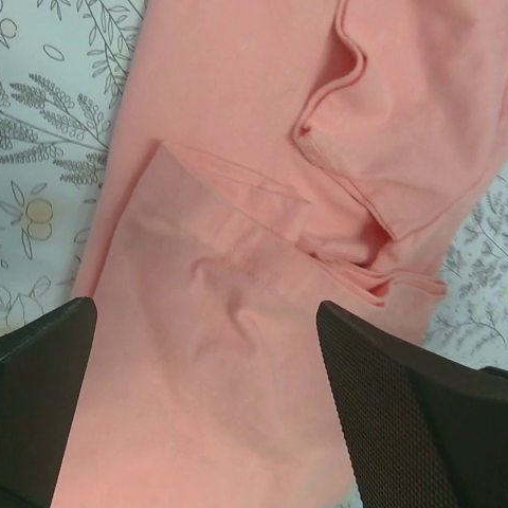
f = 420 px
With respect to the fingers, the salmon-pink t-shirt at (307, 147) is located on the right.
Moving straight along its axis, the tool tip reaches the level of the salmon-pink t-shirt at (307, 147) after 3.6 inches.
